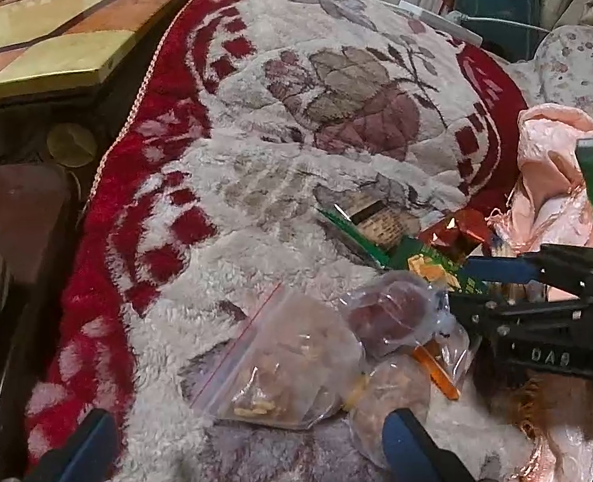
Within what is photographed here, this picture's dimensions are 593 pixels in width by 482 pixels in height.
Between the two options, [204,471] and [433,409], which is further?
[433,409]

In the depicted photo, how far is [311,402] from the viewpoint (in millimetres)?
147

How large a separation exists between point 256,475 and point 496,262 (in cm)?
21.2

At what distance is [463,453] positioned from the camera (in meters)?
0.16

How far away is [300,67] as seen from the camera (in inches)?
13.67

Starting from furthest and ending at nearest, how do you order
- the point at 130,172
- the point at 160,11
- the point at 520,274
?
the point at 160,11
the point at 130,172
the point at 520,274

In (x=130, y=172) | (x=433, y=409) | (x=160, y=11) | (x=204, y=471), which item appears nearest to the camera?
(x=204, y=471)

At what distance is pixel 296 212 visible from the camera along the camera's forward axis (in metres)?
0.27

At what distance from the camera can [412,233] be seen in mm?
304

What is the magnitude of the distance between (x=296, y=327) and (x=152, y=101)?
0.29 m

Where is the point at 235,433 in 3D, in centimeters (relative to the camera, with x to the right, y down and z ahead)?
(-2.6, 8.6, 14.3)

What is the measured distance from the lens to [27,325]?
156mm

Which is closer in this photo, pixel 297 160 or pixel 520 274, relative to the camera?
pixel 520 274

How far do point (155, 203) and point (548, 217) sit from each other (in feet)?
1.32

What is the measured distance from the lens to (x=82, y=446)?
7.1 cm

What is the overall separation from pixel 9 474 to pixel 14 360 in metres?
0.06

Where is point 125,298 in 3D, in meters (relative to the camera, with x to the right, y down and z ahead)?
(-0.100, 0.031, 0.192)

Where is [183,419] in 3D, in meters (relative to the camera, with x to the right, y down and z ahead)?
(-0.052, 0.082, 0.145)

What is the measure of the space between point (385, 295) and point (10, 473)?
0.717 feet

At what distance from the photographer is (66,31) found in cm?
42.3

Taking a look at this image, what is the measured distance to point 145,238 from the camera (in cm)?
21.8

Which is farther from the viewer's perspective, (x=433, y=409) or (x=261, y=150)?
(x=261, y=150)

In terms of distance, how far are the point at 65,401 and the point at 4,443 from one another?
0.04 metres
